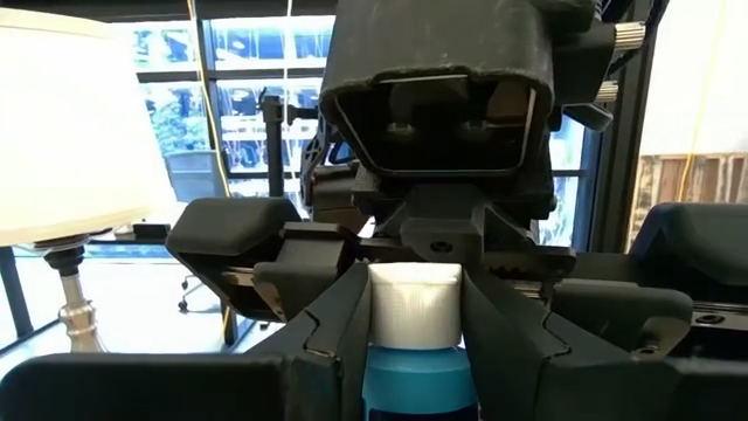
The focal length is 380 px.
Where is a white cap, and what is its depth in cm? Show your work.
Position in the image: (414, 287)
Endpoints: (414, 263), (414, 349)
Size in pixels = 349 - 263 = 86 px
True size ~ 2.2 cm
Distance from the camera = focal length * true size / size in pixels = 380 * 2.2 / 86 = 9.7 cm
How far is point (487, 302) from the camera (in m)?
0.080
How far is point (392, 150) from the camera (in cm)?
13.1
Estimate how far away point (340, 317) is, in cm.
7.1
